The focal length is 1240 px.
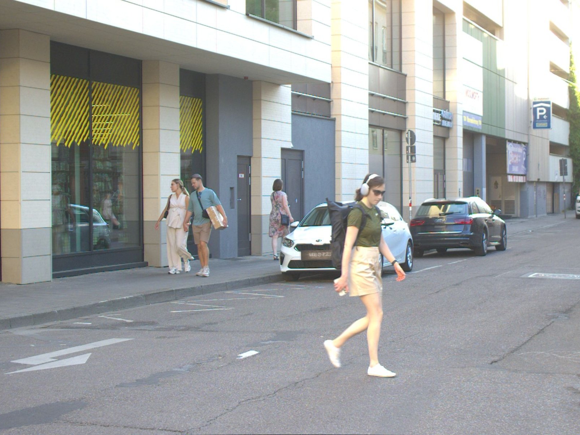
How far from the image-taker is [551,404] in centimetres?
992

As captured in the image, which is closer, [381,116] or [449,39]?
[381,116]

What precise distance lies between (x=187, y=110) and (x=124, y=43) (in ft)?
14.1

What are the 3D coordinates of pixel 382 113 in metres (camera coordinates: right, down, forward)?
(2.66, -2.97, 35.68)

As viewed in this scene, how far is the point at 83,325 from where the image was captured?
614 inches

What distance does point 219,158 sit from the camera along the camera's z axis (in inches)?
1020

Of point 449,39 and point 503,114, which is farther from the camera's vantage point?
point 503,114

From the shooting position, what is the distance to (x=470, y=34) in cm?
4725

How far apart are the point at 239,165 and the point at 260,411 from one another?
670 inches

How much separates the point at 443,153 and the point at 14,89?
26.0 metres

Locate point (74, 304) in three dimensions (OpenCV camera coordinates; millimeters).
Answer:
(-2925, 1177, 16878)

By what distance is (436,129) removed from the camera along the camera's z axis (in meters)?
42.0

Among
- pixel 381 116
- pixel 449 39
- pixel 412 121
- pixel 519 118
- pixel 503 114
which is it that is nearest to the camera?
pixel 381 116

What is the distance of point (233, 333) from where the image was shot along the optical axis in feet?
48.7

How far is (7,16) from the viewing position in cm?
1645

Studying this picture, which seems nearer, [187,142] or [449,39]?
[187,142]

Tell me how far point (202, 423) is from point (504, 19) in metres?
48.9

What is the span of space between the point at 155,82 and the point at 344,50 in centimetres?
656

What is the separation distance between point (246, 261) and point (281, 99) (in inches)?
153

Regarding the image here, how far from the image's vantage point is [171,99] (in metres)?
23.1

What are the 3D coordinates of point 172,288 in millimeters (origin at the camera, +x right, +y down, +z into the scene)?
(-1889, 1129, 20004)

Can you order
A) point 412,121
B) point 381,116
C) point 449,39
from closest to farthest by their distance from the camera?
point 381,116
point 412,121
point 449,39

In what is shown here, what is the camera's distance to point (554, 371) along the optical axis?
11636mm
